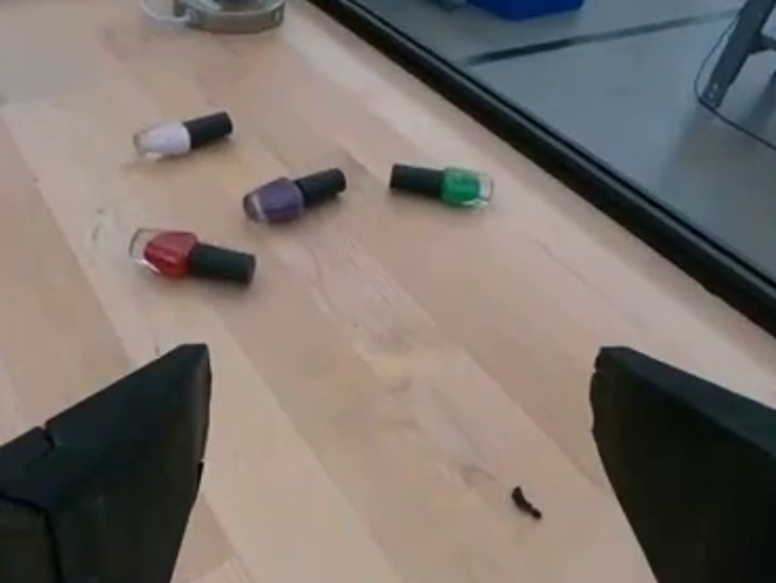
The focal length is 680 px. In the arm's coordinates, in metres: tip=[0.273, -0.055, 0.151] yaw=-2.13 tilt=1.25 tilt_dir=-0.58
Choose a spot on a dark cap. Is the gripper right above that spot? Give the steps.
Dark cap: pixel (212, 128)
Spot straight below the gripper: below the image
Error right in the image ~ -0.077 m
Error up in the image ~ 0.309 m
Image right, in the arm's axes = (cos(yaw), sin(yaw)) = (cos(-2.13), sin(-2.13)) = (-0.531, -0.848)
Image up, in the arm's axes = (-sin(yaw), cos(yaw)) = (0.848, -0.531)
Move = error right * image right + error up * image up = -0.077 * (-0.531, -0.848) + 0.309 * (0.848, -0.531) = (0.303, -0.099) m
Goal = tip + move = (0.273, -0.055) + (0.303, -0.099) = (0.576, -0.154) m
Length of the move = sqrt(0.303**2 + (-0.099)**2) = 0.319 m
Lined up (within 0.02 m)? 0.319 >= 0.02, so no
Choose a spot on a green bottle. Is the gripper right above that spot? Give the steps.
Green bottle: pixel (443, 187)
Spot straight below the gripper: below the image
Error right in the image ~ 0.067 m
Error up in the image ~ 0.268 m
Image right, in the arm's axes = (cos(yaw), sin(yaw)) = (cos(-2.13), sin(-2.13)) = (-0.531, -0.848)
Image up, in the arm's axes = (-sin(yaw), cos(yaw)) = (0.848, -0.531)
Move = error right * image right + error up * image up = 0.067 * (-0.531, -0.848) + 0.268 * (0.848, -0.531) = (0.192, -0.199) m
Goal = tip + move = (0.273, -0.055) + (0.192, -0.199) = (0.465, -0.254) m
Length of the move = sqrt(0.192**2 + (-0.199)**2) = 0.277 m
Lined up (within 0.02 m)? 0.277 >= 0.02, so no
